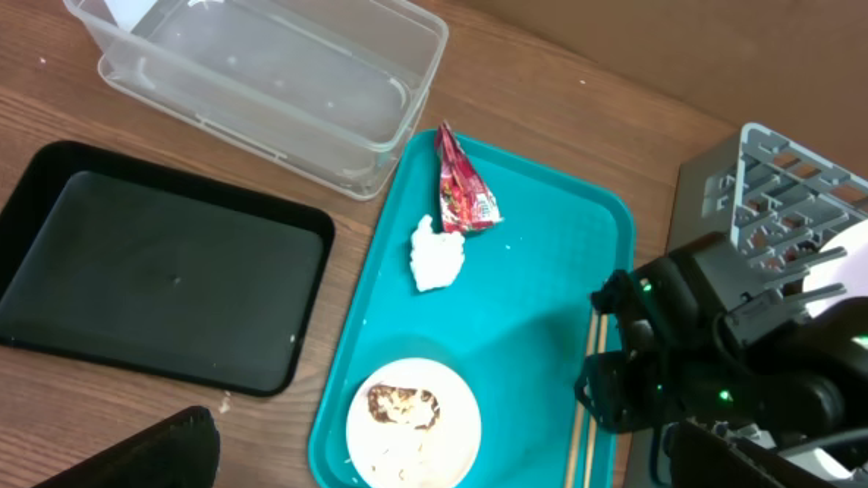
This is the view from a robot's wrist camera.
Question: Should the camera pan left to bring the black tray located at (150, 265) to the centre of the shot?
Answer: yes

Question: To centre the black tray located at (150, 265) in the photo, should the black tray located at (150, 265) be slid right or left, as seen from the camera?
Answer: right

